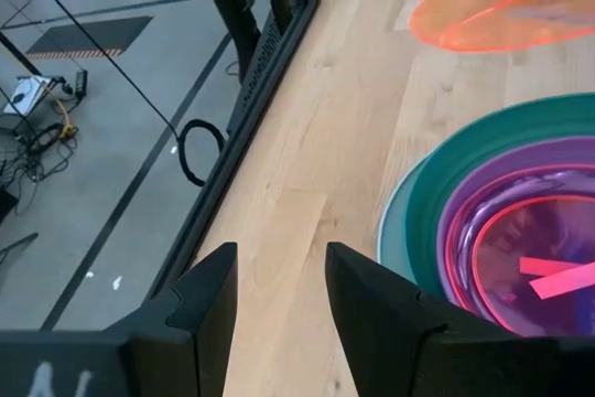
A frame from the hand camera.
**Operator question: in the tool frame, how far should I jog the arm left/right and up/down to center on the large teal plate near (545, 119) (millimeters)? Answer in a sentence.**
The alignment correction needed for the large teal plate near (545, 119) in the gripper frame is 228mm to the right and 21mm up.

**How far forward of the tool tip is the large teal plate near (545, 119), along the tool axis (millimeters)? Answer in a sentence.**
In the gripper's forward direction, the gap from the tips to the large teal plate near (545, 119) measures 196mm.

